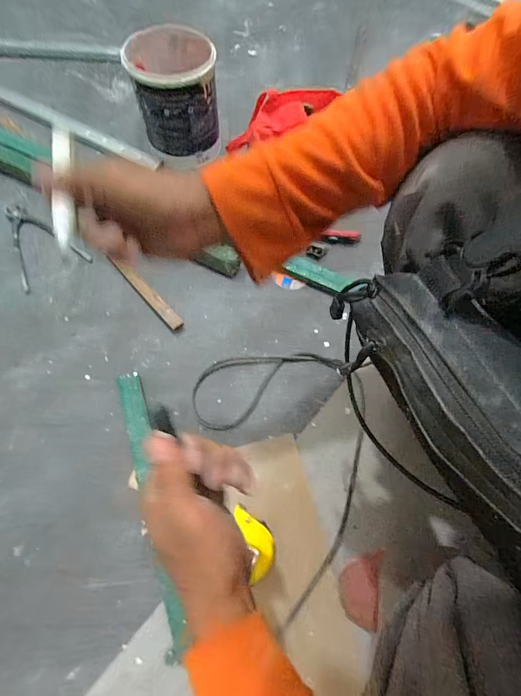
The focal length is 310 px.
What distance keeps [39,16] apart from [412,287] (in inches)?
60.14

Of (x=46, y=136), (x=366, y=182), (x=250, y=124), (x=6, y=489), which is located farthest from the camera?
(x=46, y=136)

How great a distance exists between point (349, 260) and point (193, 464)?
59.4 cm

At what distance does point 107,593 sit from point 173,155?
0.863 metres

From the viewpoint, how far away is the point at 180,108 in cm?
64.0

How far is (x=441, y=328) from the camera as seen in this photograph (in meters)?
0.162

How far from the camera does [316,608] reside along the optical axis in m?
0.443

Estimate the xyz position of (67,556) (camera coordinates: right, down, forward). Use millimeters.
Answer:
(-288, 311, 460)

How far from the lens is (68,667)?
0.412 metres

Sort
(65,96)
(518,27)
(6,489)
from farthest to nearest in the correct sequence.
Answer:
(65,96) → (6,489) → (518,27)

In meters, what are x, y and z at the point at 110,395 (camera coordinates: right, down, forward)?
(-0.267, 0.085, 0.550)

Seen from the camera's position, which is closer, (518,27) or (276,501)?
(518,27)

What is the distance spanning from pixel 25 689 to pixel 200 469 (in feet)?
1.587

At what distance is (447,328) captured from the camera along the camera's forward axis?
161mm

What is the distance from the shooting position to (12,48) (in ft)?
3.002

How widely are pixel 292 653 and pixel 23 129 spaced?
1.210 metres

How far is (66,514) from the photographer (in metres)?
0.479

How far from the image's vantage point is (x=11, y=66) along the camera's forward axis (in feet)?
2.934

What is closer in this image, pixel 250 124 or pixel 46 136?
pixel 250 124

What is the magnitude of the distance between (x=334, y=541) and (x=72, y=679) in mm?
393

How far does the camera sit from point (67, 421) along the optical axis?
0.531 metres

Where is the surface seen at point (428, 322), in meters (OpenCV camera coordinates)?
(0.091, -0.014, 0.167)

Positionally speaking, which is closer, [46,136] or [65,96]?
[46,136]
